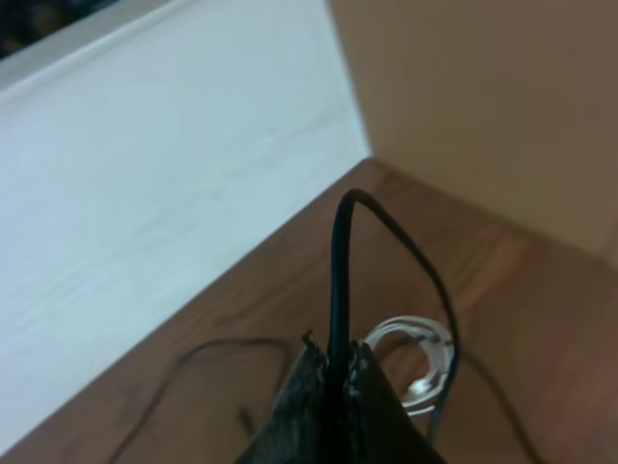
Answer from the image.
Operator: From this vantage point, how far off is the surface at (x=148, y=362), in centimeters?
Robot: Estimated at 61 cm.
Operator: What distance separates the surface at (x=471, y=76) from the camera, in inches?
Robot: Somewhere near 18 in.
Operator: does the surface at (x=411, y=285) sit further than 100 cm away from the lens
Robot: No.
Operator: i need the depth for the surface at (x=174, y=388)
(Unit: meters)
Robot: The depth is 0.57 m.
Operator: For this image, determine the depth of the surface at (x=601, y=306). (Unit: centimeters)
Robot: Around 46 cm.
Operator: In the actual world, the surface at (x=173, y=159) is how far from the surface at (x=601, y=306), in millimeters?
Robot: Straight line: 542 mm.
